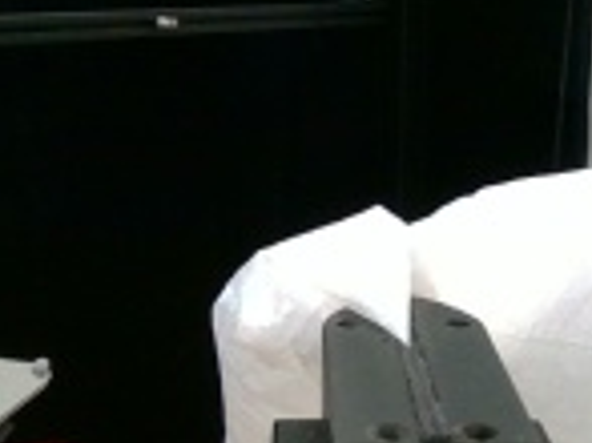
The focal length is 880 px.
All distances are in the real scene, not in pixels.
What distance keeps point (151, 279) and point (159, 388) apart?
0.209 metres

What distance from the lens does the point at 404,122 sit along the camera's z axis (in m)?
1.722

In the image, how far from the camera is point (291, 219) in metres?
1.667

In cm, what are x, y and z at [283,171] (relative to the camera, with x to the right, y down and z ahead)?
(-2.0, -8.9, 162.8)

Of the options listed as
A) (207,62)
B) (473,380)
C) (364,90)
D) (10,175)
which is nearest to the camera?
(473,380)

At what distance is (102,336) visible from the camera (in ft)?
4.769

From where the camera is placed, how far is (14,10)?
129.7 centimetres

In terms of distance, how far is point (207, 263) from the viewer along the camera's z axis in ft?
5.155

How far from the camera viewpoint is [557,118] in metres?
1.644

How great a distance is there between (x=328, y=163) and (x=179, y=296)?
15.20 inches

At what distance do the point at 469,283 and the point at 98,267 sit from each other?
4.379 ft

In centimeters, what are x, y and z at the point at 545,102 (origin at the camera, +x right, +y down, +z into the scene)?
(46.7, -21.9, 165.5)

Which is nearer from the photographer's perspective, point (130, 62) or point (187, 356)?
point (130, 62)

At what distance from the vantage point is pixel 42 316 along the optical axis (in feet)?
4.508

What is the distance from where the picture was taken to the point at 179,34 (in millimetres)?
1403

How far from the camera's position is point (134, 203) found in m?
1.451

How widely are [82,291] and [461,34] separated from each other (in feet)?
2.846

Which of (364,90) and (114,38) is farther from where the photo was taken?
(364,90)

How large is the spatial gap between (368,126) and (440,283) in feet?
5.211

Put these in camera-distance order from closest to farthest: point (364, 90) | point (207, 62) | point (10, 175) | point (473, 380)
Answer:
point (473, 380), point (10, 175), point (207, 62), point (364, 90)

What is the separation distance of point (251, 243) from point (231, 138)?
20.1cm

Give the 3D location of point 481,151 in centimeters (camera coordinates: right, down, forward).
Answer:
(36.5, -13.5, 173.5)

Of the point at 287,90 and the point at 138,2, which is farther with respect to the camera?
the point at 287,90
